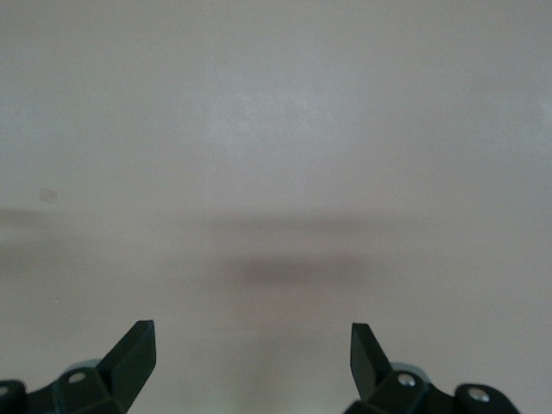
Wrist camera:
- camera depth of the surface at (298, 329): 60.3 cm
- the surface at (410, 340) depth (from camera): 60.3 cm
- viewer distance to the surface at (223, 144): 55.4 cm
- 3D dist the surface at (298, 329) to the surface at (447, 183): 36.3 cm
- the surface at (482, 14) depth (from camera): 51.8 cm
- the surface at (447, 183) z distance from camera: 55.9 cm
